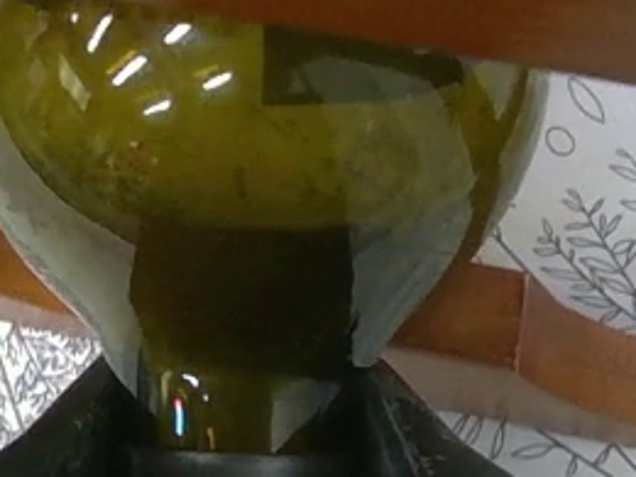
How far into the scene is point (527,133), counting from the camera? Use mm. Answer in JSON. -> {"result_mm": 123}
Give the 3D distance separating point (287,138) and point (527,47). Use mm. Answer in JSON. -> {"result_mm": 27}
How far is point (287,138) from me, looking through this camera? Use mm. Answer in JSON. -> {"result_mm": 104}
Checking: how far is point (262,135) from point (502,206)? Use mm. Answer in JSON. -> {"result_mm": 35}
point (527,47) further than 200 millimetres from cam
Answer in JSON. -> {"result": false}
I need to know which of point (502,206) and point (262,135) is farther from the camera. Answer in JSON. -> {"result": "point (502,206)"}
